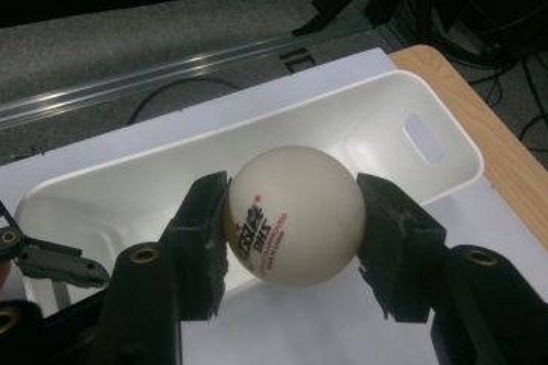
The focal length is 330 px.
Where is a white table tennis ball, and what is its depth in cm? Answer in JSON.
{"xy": [296, 210], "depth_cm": 8.2}
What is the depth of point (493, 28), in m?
1.161
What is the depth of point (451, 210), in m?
0.313
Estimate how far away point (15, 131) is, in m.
1.020
